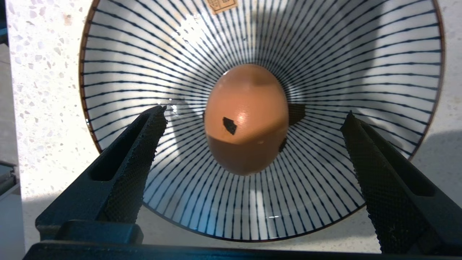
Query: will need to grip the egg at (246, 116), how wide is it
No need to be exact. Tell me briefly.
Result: Side to side, the width of the egg at (246, 116) is about 4 cm.
